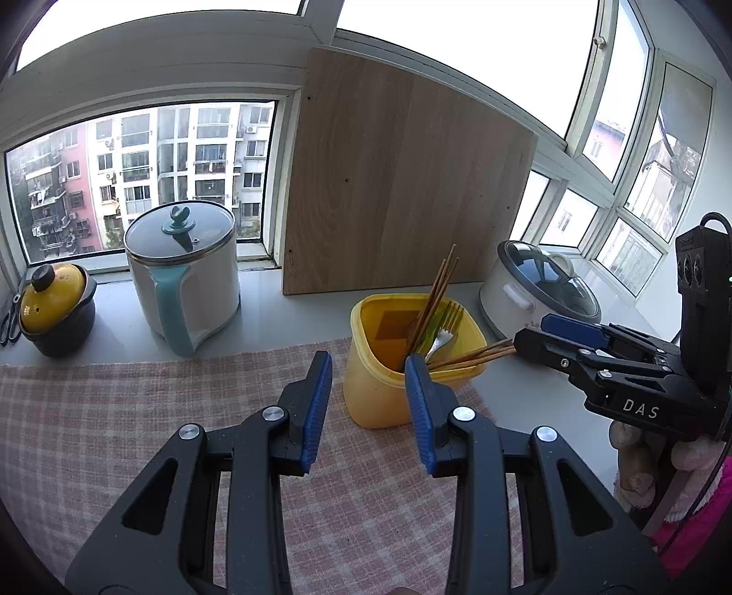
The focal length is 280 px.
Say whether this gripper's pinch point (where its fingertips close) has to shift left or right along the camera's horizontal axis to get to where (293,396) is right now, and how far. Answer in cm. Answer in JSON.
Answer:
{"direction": "left", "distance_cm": 2.5}

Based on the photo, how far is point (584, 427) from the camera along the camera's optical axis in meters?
0.380

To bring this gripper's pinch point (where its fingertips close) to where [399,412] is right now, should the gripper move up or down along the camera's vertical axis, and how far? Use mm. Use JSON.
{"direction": "down", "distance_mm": 103}

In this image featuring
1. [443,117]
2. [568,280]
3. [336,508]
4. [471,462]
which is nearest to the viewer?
[471,462]

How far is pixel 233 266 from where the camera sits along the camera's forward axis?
362mm

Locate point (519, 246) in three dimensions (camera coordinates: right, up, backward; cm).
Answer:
(33.6, 9.4, -55.3)

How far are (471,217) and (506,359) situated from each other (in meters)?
0.302

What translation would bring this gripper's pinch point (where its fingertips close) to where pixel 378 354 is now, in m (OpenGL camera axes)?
(0.015, -0.053, -0.240)

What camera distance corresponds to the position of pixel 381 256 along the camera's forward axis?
52.2cm

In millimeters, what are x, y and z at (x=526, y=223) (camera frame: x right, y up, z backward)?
(587, 243, -902)

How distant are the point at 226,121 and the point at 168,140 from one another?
109mm

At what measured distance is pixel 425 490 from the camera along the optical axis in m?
0.268

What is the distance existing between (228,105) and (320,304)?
388 mm

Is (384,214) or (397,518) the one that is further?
(384,214)

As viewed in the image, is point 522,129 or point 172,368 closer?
point 172,368

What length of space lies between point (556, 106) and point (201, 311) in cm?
106.0

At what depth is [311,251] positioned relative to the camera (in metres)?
0.458

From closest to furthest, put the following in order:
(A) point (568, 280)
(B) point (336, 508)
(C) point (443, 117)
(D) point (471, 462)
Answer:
1. (D) point (471, 462)
2. (B) point (336, 508)
3. (C) point (443, 117)
4. (A) point (568, 280)

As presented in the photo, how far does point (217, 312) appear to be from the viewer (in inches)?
13.84

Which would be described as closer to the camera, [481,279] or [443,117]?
[443,117]

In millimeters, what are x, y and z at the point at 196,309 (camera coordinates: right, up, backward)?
(-215, -26, -309)

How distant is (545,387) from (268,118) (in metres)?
0.709

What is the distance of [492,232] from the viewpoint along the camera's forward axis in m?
0.614

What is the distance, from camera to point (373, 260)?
1.697 ft

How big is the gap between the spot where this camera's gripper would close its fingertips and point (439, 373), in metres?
0.136

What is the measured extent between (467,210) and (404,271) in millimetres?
187

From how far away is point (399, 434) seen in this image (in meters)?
0.326
